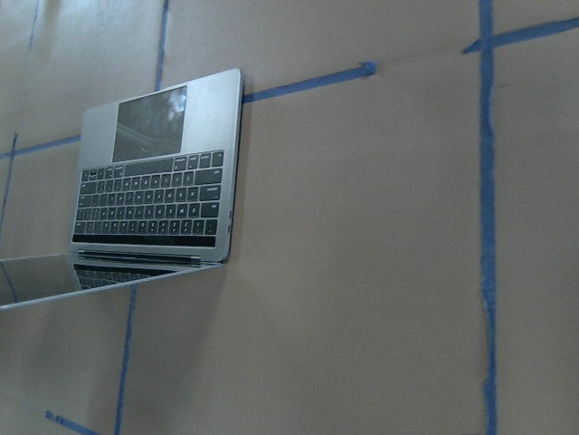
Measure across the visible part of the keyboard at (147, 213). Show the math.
Real size ≈ 10.4 cm
Opposite edges: (146, 243), (149, 160)
Size in the image = √((149 - 146)² + (243 - 160)²) = 83 px
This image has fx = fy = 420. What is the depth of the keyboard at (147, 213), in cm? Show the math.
Distance = focal length × real size / size in the image = 420 × 10.4 / 83 = 52.6 cm
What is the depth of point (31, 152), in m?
0.72
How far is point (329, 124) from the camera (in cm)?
39.0
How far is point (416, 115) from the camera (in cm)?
34.4
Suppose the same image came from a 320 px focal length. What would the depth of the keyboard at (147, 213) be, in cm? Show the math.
Distance = focal length × real size / size in the image = 320 × 10.4 / 83 = 40.1 cm
